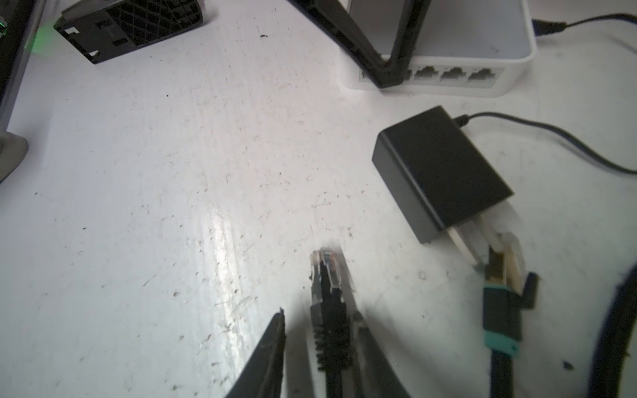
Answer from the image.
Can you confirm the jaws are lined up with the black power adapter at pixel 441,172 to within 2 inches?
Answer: No.
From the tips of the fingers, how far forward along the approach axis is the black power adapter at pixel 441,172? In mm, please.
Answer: Approximately 26 millimeters.
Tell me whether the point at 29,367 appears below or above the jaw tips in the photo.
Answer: Below.
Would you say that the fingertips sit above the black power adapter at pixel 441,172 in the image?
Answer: No.
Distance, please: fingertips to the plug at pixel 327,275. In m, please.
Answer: approx 0.019 meters
